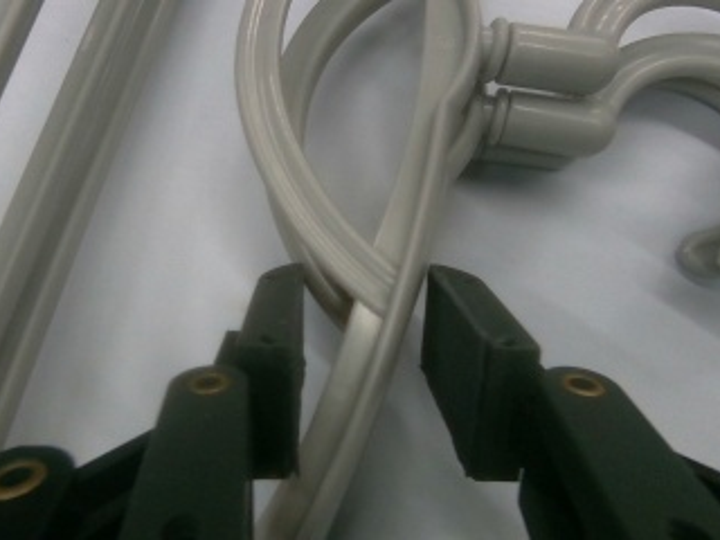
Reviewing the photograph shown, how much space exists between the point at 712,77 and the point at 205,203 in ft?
0.450

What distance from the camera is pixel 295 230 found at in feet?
0.330

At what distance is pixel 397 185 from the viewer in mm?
109

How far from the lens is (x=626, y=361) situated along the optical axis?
0.118 metres

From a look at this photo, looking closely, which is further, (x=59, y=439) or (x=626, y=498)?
(x=59, y=439)

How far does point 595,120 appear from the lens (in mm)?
118

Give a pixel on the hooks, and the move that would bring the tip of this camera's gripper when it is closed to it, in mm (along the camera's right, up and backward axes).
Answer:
(631, 68), offset (68, 57, -16)

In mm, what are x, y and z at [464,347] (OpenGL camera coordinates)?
(16, -12, -78)

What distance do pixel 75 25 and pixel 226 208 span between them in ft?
0.320

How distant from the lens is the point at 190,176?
5.56 inches

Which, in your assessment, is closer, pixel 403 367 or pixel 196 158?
pixel 403 367

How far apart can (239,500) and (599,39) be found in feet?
0.389

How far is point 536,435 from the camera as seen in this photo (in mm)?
69

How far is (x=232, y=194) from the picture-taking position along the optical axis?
13.8 cm

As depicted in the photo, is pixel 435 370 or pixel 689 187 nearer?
pixel 435 370

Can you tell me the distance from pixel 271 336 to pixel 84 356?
0.267 feet

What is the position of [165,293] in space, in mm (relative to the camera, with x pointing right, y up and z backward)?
(-53, -6, -129)

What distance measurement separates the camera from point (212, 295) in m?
0.128
